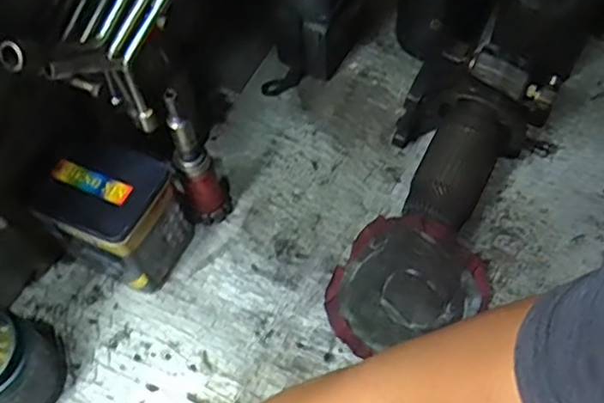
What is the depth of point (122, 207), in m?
0.581
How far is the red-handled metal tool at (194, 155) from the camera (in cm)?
62.4
